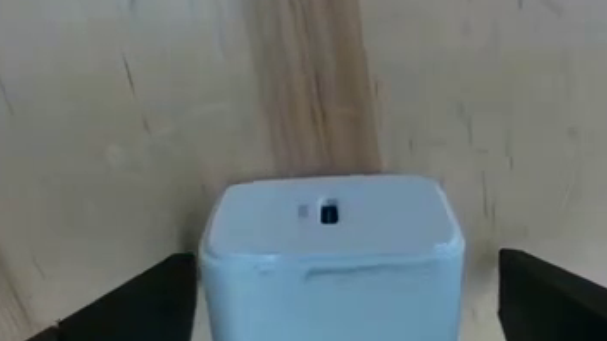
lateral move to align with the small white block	0.3 in to the left
